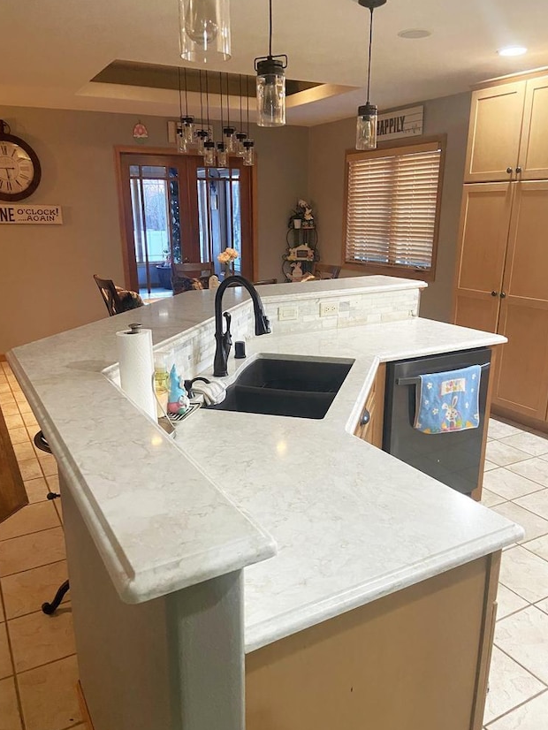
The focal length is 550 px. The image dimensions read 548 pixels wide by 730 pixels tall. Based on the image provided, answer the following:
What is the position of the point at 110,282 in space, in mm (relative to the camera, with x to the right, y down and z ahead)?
(-1217, -616, 4128)

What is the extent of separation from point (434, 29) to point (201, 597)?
3333 millimetres

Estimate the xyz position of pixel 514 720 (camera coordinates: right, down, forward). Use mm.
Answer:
(742, 1096, 1699)

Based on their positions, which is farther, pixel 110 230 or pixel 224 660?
pixel 110 230

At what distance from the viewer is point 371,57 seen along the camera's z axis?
366cm

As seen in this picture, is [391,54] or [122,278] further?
[122,278]

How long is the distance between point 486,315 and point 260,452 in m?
3.31

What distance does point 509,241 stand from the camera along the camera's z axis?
3978 mm

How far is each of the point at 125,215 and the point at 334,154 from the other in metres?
2.50

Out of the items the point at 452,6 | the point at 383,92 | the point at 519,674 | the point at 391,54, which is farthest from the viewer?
the point at 383,92

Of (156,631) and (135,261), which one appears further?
(135,261)

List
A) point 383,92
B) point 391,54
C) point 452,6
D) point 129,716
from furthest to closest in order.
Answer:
point 383,92 > point 391,54 > point 452,6 > point 129,716

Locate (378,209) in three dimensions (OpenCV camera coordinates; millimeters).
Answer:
(1110, -1652, 5877)

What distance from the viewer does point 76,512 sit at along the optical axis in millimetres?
1247

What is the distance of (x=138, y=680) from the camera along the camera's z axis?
925 millimetres

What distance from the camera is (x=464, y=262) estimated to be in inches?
171

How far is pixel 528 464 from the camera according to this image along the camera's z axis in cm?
349

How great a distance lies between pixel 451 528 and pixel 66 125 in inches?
226

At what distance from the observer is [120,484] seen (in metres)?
0.84

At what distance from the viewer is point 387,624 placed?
984 mm

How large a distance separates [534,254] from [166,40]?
274 centimetres

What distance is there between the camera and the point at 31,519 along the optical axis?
2850 millimetres

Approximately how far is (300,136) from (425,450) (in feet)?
17.2
